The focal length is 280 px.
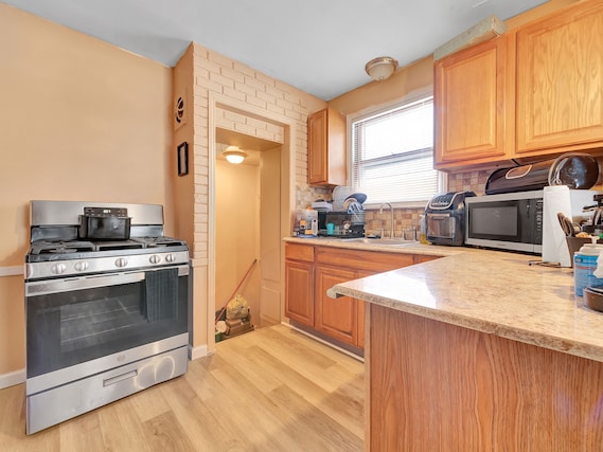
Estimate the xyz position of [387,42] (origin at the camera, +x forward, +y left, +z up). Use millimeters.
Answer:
(2172, -695, 1471)

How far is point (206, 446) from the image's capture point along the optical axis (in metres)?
1.37

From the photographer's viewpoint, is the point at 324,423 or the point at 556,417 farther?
the point at 324,423

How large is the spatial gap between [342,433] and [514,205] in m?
1.55

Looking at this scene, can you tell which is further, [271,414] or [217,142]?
[217,142]

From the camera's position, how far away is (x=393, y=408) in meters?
0.79

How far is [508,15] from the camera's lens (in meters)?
1.85

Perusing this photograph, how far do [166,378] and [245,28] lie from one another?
254 centimetres

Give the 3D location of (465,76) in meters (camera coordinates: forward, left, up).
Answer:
(1.85, -1.15, 1.04)

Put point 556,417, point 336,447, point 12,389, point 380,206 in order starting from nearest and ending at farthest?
1. point 556,417
2. point 336,447
3. point 12,389
4. point 380,206

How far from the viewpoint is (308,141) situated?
9.97 feet

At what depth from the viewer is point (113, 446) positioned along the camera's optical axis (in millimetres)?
1384

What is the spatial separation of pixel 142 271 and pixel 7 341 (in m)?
1.05

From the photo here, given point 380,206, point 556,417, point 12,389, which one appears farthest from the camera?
point 380,206

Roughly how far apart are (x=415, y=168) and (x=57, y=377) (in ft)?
9.54

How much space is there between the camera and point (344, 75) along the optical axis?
8.79ft

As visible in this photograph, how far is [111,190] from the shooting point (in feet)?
7.55

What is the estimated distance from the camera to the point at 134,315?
5.86 ft

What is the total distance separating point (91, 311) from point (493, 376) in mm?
1950

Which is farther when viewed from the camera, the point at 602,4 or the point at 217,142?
the point at 217,142

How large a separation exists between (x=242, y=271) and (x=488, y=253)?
11.5ft

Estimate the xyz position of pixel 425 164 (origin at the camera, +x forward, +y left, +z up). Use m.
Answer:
(2.47, -1.15, 0.57)

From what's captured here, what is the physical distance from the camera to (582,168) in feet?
4.48
